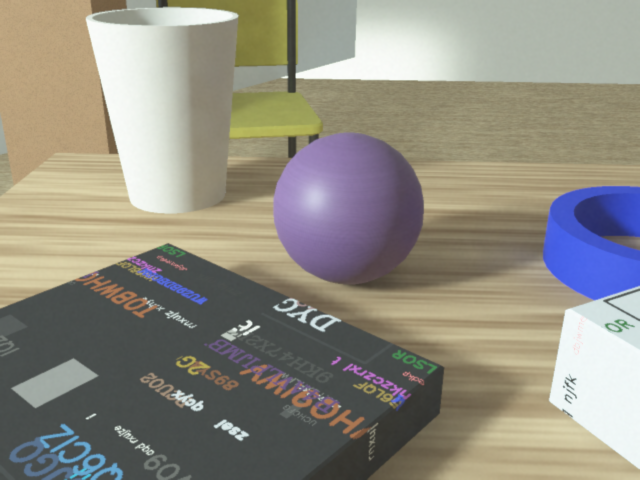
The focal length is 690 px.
<question>If you stretched a string from the point at x=236, y=327 straight to the cup at x=169, y=101, how long would it be? Round it.</question>
<answer>16 centimetres</answer>
<question>Find the distance between the point at x=610, y=203 and the camera. Round it.</question>
<answer>36 centimetres</answer>
<question>distance camera the ball at x=348, y=208
Round it.</question>
<answer>27 centimetres</answer>
<question>Which sits further from the lens, the point at x=90, y=468 or the point at x=13, y=361?</question>
<answer>the point at x=13, y=361</answer>
<question>How far does the cup at x=169, y=101 lie from the point of view of this shot? Round it.</question>
<answer>35 centimetres</answer>
<question>At what distance from the camera does the point at x=205, y=12 appear? Round it.</question>
<answer>40 centimetres</answer>
<question>Determine whether the point at x=441, y=359 or the point at x=43, y=44 is closer to the camera.</question>
<answer>the point at x=441, y=359</answer>
<question>Estimate the camera's range to the point at x=236, y=327. Round it.</question>
<answer>24 centimetres</answer>
